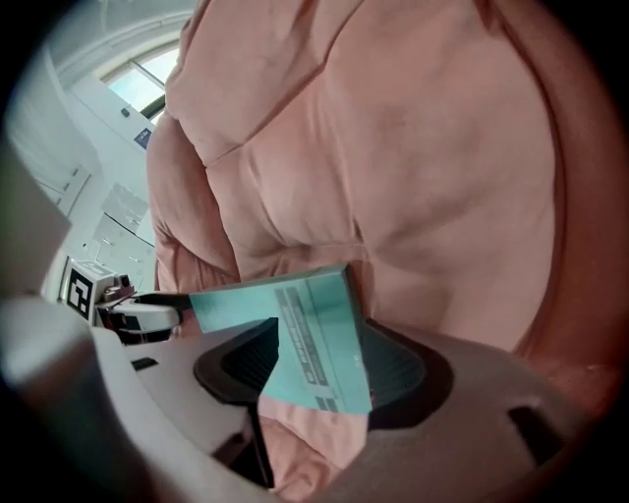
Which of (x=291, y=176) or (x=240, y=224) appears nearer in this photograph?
(x=291, y=176)

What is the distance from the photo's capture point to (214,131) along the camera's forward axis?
6.03 inches

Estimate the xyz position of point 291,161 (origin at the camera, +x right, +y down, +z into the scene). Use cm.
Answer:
(-2.5, -8.5, 13.4)

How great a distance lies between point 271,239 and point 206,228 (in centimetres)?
15.0

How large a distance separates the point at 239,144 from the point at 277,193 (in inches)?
3.98

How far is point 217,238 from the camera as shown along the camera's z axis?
0.835 feet

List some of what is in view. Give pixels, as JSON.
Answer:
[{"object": "book", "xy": [310, 335]}, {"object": "seat", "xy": [393, 146]}]

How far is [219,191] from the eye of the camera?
0.22 metres

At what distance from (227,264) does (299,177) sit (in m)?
0.24

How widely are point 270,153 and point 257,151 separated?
27 mm

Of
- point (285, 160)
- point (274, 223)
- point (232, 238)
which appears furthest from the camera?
point (232, 238)

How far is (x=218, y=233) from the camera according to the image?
25.2 cm

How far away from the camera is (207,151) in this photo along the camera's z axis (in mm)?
188

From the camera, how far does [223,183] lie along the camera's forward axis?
207mm

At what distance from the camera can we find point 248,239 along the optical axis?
222 mm

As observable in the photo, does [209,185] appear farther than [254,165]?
Yes

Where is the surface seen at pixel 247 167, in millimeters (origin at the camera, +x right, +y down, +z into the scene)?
(-92, -107, 173)

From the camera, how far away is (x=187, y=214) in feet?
0.74
